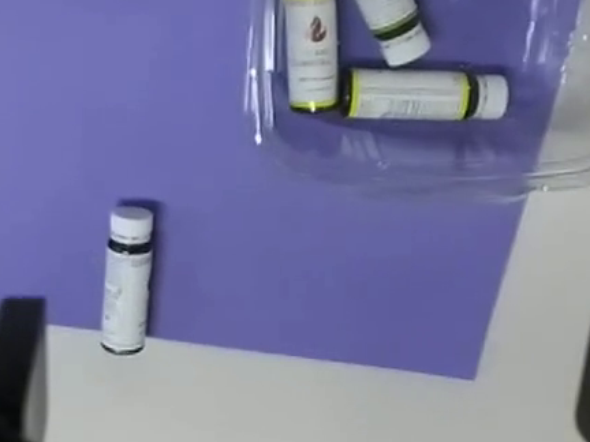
(1) Where in the image can you see a white-labelled bottle?
Solution: column 129, row 285
(2) For this image, determine the depth of the purple mat @ column 73, row 32. Report lengths in metres. No need to be exact.
Solution: roughly 0.49 m
